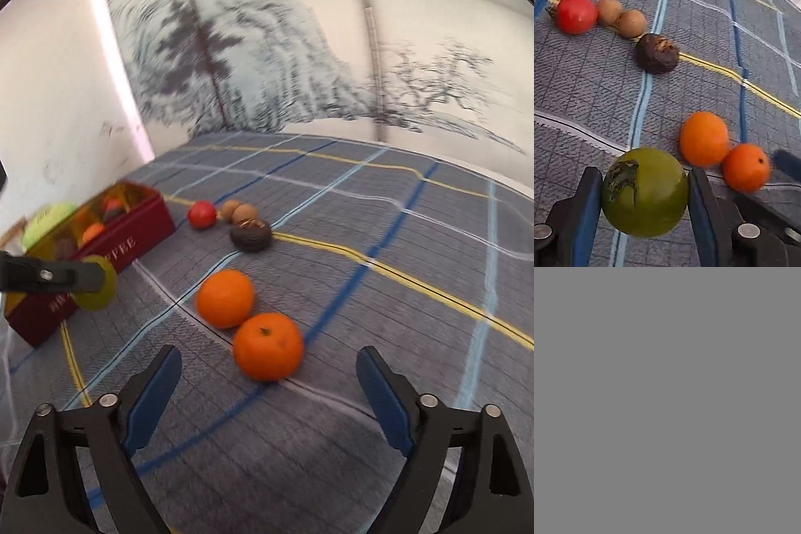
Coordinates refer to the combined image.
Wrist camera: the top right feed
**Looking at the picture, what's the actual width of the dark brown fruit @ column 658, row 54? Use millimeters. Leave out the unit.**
38

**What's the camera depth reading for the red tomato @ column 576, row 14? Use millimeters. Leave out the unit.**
206

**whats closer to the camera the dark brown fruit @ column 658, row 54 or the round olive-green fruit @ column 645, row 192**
round olive-green fruit

